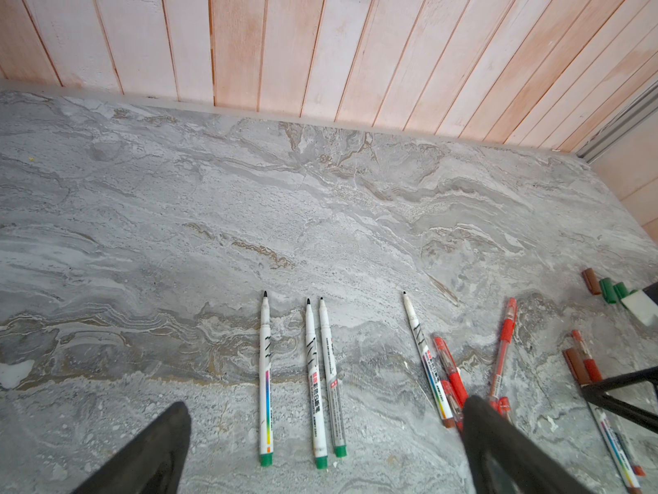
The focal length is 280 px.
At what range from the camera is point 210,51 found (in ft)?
1.203

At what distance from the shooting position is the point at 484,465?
0.267 feet

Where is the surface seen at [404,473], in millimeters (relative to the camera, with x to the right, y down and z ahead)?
(64, 181, 233)

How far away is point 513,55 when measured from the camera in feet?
1.561

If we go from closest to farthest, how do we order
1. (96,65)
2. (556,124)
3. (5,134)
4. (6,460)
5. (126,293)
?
(6,460) < (126,293) < (5,134) < (96,65) < (556,124)

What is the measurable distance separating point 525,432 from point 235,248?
35.3 cm

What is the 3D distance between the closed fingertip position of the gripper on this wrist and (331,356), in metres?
0.167

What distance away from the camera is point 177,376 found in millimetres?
221

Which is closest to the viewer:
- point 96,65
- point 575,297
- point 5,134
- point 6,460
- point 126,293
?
point 6,460

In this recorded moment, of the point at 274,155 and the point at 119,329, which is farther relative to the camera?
the point at 274,155

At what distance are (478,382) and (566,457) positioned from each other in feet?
0.360

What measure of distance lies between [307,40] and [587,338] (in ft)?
1.778

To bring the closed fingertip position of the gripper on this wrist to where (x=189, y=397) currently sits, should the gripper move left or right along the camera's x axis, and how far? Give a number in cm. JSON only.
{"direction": "left", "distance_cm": 11.0}

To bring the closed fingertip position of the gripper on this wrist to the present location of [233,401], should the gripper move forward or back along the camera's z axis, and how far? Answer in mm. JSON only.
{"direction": "forward", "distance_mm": 130}

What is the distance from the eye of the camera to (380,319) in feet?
0.988

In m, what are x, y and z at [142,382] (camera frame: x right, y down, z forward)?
(-0.146, 0.099, 0.213)

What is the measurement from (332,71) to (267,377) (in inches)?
15.93

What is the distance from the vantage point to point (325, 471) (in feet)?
0.714

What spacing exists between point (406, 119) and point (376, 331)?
394mm

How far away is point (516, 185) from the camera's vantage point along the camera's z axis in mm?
526

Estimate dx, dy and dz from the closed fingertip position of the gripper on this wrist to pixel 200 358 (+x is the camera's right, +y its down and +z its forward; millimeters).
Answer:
(-108, 37, 139)

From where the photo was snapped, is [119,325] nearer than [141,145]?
Yes

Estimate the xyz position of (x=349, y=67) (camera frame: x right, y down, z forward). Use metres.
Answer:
(0.030, -0.255, 0.427)

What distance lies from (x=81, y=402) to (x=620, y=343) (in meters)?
0.626

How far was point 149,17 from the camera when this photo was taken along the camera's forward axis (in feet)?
1.069

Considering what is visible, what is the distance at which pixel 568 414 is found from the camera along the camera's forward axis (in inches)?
12.22

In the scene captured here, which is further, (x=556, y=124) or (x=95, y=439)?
(x=556, y=124)
